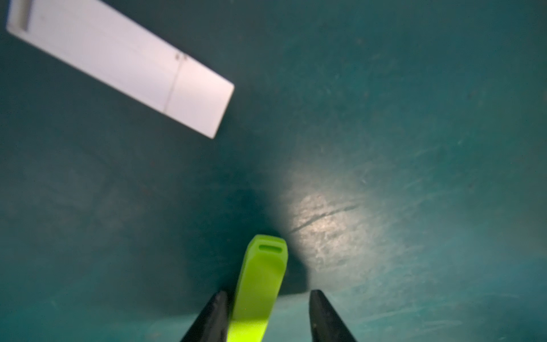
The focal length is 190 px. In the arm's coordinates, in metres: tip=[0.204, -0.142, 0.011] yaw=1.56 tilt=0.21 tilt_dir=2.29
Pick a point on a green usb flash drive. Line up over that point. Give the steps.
Green usb flash drive: pixel (266, 255)
Where the gripper would land: (271, 286)
Error right in the picture: about -0.003 m
Error up in the picture: about 0.025 m
Picture right, in the arm's axes = (cos(yaw), sin(yaw)) = (cos(1.56), sin(1.56)) = (0.011, 1.000)
Picture up, in the arm's axes = (-sin(yaw), cos(yaw)) = (-1.000, 0.011)
Move = error right * picture right + error up * picture up = -0.003 * (0.011, 1.000) + 0.025 * (-1.000, 0.011) = (-0.025, -0.003) m
New position = tip + move = (0.204, -0.142) + (-0.025, -0.003) = (0.179, -0.145) m
Distance to move = sqrt((-0.025)^2 + (-0.003)^2) = 0.025 m
Already lined up (within 0.02 m)? 0.025 >= 0.02, so no
